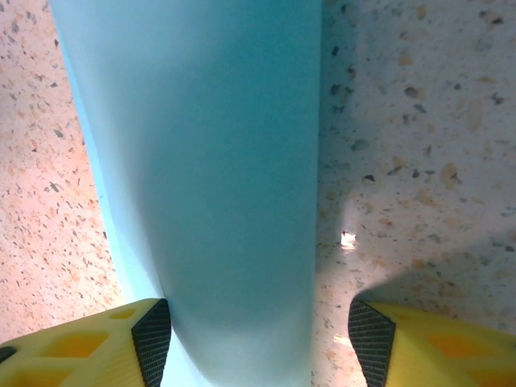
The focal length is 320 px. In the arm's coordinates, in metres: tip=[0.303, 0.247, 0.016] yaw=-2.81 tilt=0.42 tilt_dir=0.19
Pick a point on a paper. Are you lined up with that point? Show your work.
Paper: pixel (210, 161)
Where the gripper would land: (270, 302)
Gap right in the image ≈ -0.016 m
Gap up in the image ≈ 0.043 m
Image right, in the arm's axes = (cos(yaw), sin(yaw)) = (cos(-2.81), sin(-2.81)) = (-0.946, -0.326)
Image up, in the arm's axes = (-sin(yaw), cos(yaw)) = (0.326, -0.946)
Move = gap right × image right + gap up × image up = -0.016 × (-0.946, -0.326) + 0.043 × (0.326, -0.946) = (0.029, -0.035) m
Target = tip + move = (0.303, 0.247) + (0.029, -0.035) = (0.332, 0.212) m
Distance to move = √(0.029² + (-0.035)²) = 0.045 m
Lined up (within 0.02 m)? 0.045 ≥ 0.02, so no
